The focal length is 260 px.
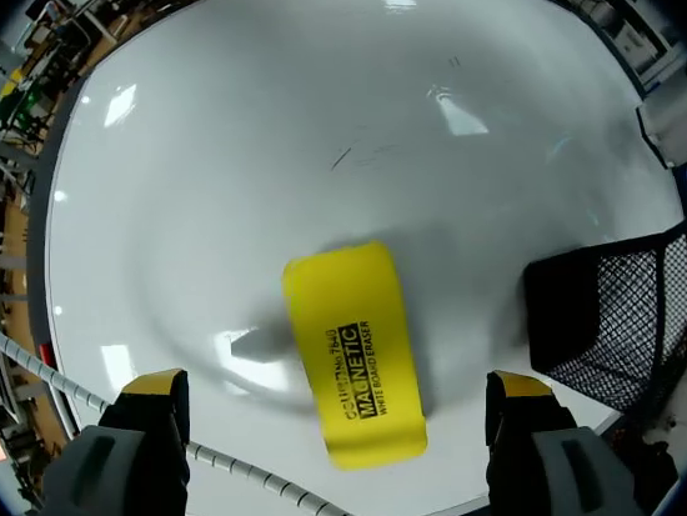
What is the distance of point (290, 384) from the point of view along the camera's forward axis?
134 millimetres

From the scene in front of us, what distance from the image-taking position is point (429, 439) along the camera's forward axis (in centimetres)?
12.6

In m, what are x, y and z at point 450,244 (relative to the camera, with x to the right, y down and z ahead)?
(0.059, -0.008, 0.137)

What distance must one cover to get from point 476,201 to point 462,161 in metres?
0.03

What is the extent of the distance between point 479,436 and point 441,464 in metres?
0.03

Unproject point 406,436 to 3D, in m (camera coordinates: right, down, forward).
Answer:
(0.031, 0.085, 0.102)

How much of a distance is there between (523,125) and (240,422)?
282 mm

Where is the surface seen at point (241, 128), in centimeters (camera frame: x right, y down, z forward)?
(-6.6, -8.6, 14.9)

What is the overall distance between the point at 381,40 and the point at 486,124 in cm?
10.4

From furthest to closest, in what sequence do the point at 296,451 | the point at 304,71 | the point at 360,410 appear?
the point at 304,71, the point at 296,451, the point at 360,410

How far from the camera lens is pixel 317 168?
0.473 feet

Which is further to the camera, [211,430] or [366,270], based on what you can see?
[211,430]

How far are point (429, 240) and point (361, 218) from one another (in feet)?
0.13

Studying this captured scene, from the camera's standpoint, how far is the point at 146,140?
15.4 centimetres

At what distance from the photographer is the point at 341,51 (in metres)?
0.15

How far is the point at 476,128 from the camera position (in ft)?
0.47

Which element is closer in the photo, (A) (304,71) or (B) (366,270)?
(B) (366,270)

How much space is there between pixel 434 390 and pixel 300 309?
9.0 centimetres

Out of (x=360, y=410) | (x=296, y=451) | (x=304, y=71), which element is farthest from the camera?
(x=304, y=71)

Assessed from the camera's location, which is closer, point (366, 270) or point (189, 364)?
point (366, 270)

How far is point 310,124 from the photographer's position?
0.482 feet

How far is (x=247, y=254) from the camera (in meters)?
0.14

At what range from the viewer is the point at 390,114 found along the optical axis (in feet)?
0.48
